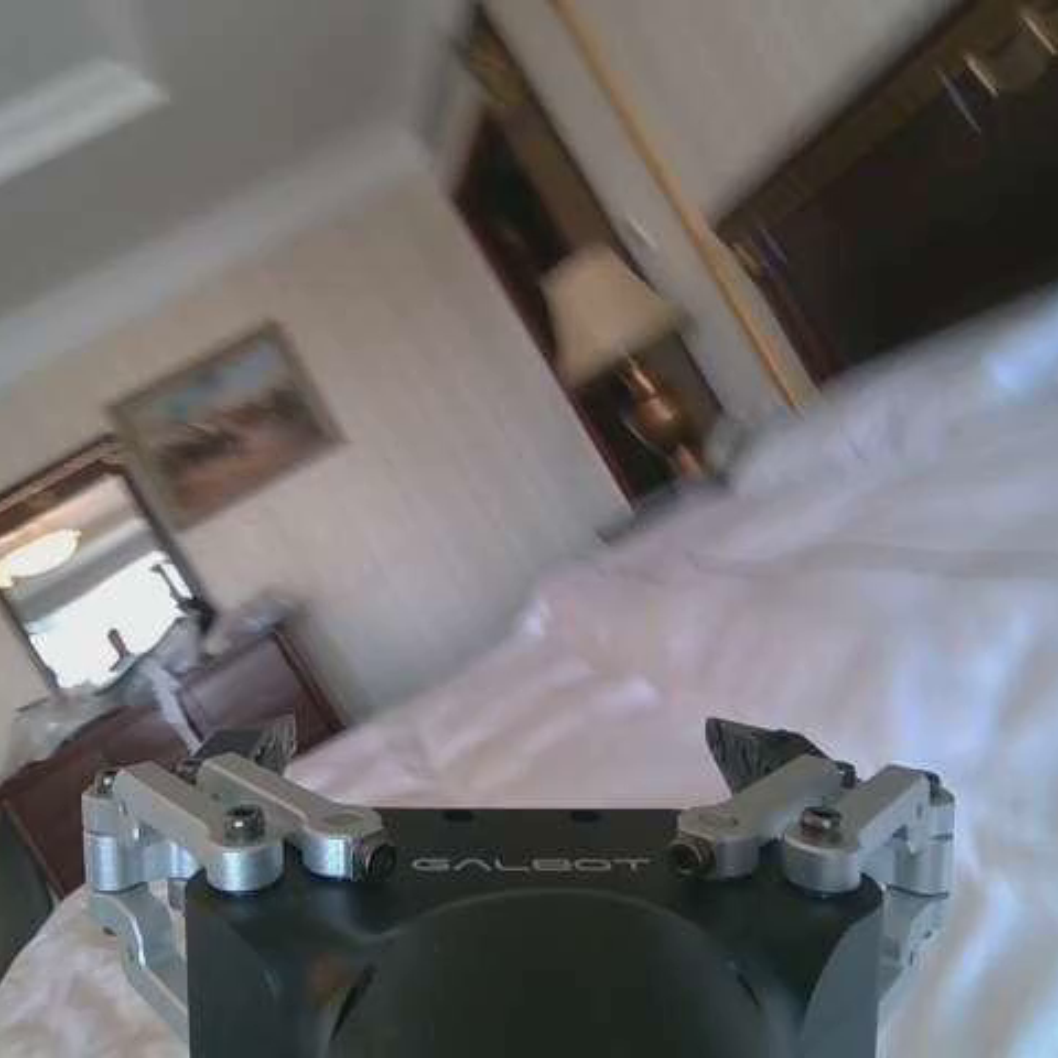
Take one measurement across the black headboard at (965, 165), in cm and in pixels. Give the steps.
True size ≈ 46.3 cm
Edges: (919, 46), (1016, 294)
Size in the image = √((1016 − 919)² + (294 − 46)²) = 266 px
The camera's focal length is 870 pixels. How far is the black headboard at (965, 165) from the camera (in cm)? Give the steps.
Depth = focal length × true size ÷ size in the image = 870 × 46.3 ÷ 266 = 151.4 cm
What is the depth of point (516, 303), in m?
3.868
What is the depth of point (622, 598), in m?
1.243
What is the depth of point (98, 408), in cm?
362.1
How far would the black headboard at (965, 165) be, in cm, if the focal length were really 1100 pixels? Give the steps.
Depth = focal length × true size ÷ size in the image = 1100 × 46.3 ÷ 266 = 191.5 cm
